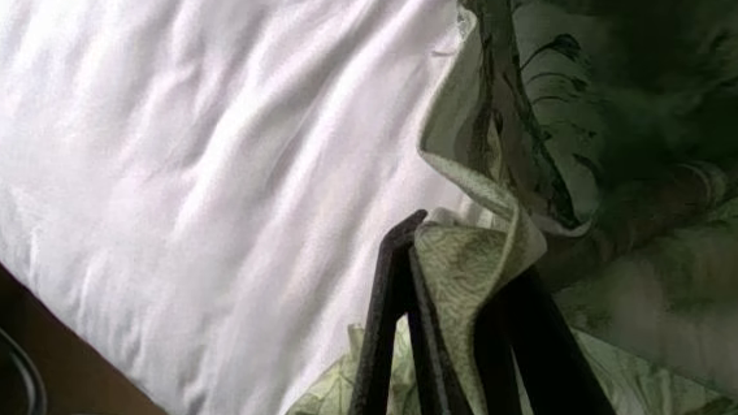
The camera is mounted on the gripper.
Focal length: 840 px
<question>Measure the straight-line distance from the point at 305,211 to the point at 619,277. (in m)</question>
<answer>approx. 0.332 metres</answer>
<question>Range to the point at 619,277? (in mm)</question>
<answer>approx. 180 millimetres</answer>
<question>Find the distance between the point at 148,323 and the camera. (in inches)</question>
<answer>approx. 22.2 inches</answer>
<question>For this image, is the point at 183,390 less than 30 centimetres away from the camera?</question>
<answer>no</answer>
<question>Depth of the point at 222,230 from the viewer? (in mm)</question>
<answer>approx. 531 millimetres</answer>
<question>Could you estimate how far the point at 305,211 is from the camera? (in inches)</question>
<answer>approx. 19.6 inches</answer>
